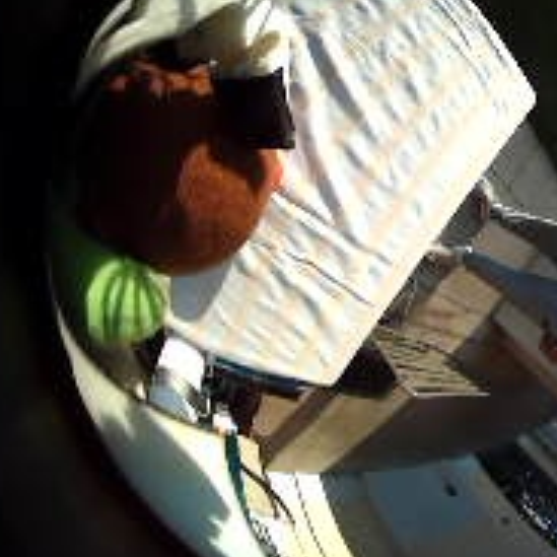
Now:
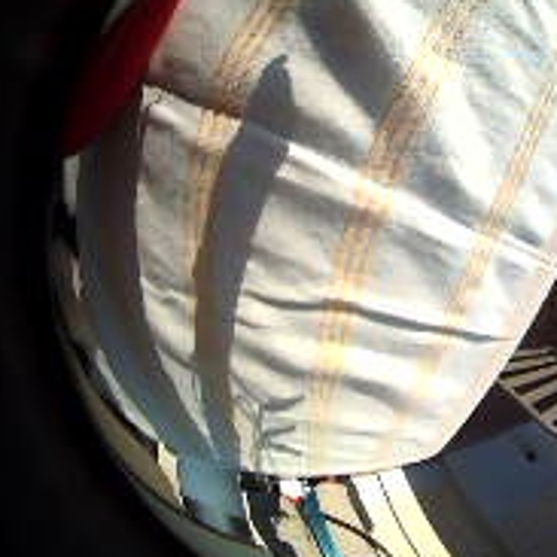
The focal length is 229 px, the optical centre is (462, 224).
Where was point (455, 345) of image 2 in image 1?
[347, 298]
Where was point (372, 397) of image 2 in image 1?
[309, 310]
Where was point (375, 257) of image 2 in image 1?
[325, 252]
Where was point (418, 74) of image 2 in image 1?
[346, 204]
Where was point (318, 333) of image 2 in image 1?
[301, 271]
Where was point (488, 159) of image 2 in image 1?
[366, 230]
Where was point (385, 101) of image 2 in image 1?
[336, 211]
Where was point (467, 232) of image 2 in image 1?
[356, 252]
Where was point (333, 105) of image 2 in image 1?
[322, 210]
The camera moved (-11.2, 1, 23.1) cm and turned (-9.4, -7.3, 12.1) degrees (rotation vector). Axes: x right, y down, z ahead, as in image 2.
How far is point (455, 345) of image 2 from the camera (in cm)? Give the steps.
Match in image 1: (347, 298)
Lens distortion: too large to triangulate
Depth ~ 14.1 cm
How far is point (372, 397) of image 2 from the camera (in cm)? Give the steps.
Match in image 1: (309, 310)
Lens distortion: too large to triangulate
Depth ~ 12.2 cm
